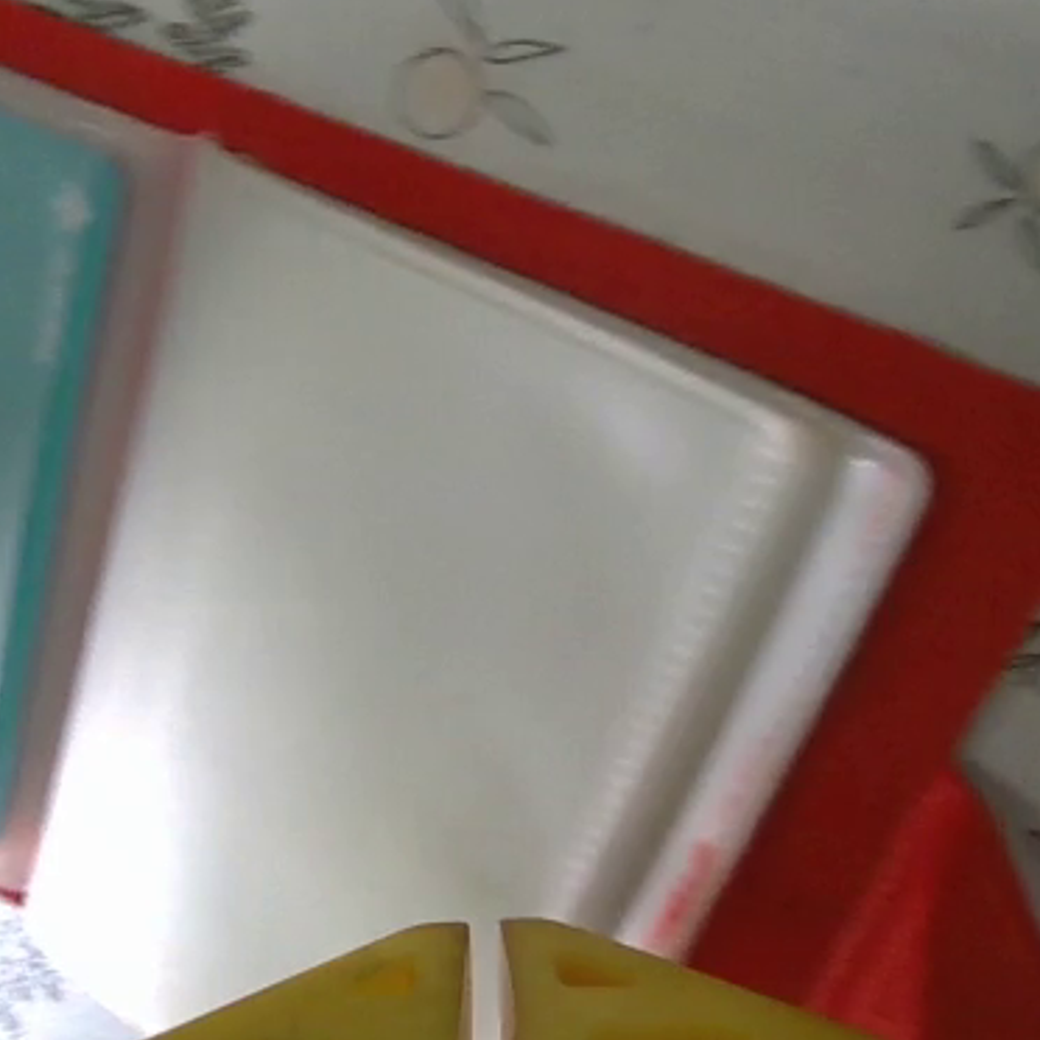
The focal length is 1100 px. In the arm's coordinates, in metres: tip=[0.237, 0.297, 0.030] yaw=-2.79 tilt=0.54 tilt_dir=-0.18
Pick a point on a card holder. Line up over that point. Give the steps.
Card holder: at (982, 588)
Where the gripper would land: (532, 924)
Offset right in the picture ≈ 0.037 m
Offset up in the picture ≈ 0.033 m
Picture right, in the arm's axes = (cos(yaw), sin(yaw)) = (cos(-2.79), sin(-2.79)) = (-0.939, -0.344)
Picture up, in the arm's axes = (-sin(yaw), cos(yaw)) = (0.344, -0.939)
Move = offset right * picture right + offset up * picture up = 0.037 * (-0.939, -0.344) + 0.033 * (0.344, -0.939) = (-0.023, -0.044) m
New position = tip + move = (0.237, 0.297) + (-0.023, -0.044) = (0.214, 0.253) m
Length of the move = sqrt((-0.023)^2 + (-0.044)^2) = 0.050 m
Already lined up (within 0.02 m)? 0.050 >= 0.02, so no
